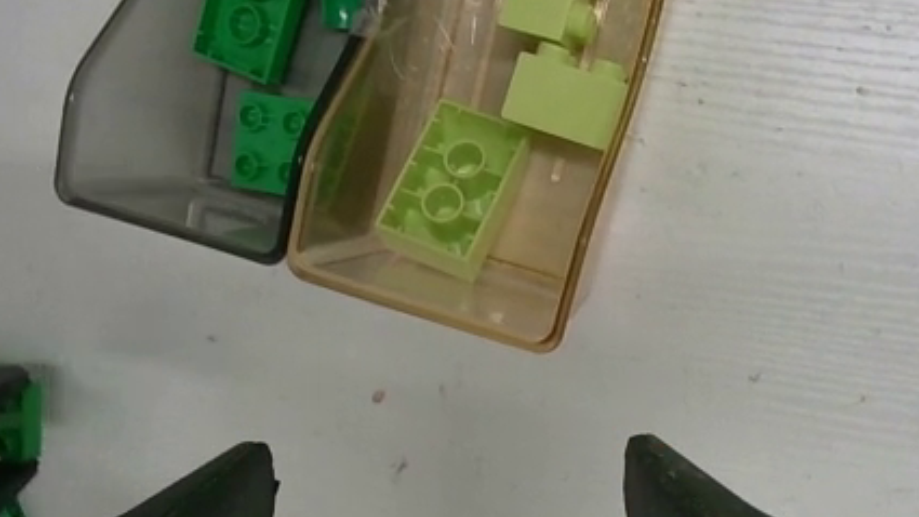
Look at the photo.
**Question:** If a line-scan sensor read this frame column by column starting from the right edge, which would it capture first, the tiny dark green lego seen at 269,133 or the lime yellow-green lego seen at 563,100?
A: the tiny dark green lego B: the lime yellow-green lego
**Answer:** B

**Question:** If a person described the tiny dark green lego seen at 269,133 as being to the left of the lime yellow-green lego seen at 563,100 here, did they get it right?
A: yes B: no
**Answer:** A

